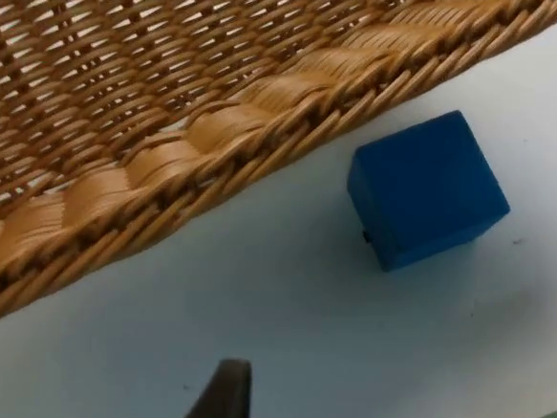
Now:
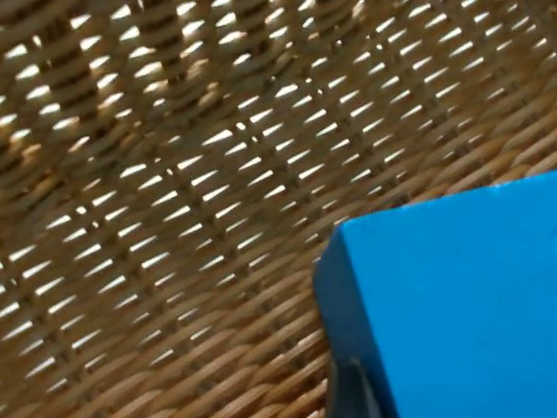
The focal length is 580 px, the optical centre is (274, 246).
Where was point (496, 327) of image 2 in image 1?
out of view
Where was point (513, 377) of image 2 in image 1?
out of view
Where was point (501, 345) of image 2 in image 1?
out of view
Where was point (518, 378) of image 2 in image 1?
out of view
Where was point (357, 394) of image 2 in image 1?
on the gripper
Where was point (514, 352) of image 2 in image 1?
out of view
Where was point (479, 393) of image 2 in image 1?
out of view
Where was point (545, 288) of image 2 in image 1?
out of view
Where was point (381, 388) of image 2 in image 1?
on the gripper
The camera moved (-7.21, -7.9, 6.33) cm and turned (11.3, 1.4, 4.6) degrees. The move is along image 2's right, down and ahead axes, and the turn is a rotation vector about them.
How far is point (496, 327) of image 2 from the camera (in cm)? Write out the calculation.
Match in image 1: out of view, so can't triangulate
Depth by eye ≈ 10.5 cm
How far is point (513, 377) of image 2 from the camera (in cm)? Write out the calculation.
Match in image 1: out of view, so can't triangulate
Depth by eye ≈ 10.2 cm
